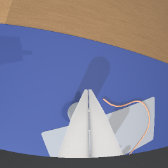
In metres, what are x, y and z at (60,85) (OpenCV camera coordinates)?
(-0.082, 0.006, 0.452)

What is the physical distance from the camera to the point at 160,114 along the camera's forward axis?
62.3 centimetres

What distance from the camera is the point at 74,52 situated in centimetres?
44.8

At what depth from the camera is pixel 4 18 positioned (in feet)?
2.888

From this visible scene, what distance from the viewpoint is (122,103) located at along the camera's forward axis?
535mm

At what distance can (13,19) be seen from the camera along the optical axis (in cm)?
90.4

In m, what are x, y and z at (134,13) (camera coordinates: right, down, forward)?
(0.534, -0.741, 1.198)

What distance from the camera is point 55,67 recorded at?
439 mm

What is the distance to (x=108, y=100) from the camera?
0.514 metres

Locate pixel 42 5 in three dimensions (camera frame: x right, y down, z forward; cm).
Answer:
(-34.9, -65.7, 95.3)

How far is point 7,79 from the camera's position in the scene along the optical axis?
0.398 meters

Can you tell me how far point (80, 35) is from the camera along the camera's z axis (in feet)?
3.564

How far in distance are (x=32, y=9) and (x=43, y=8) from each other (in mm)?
93
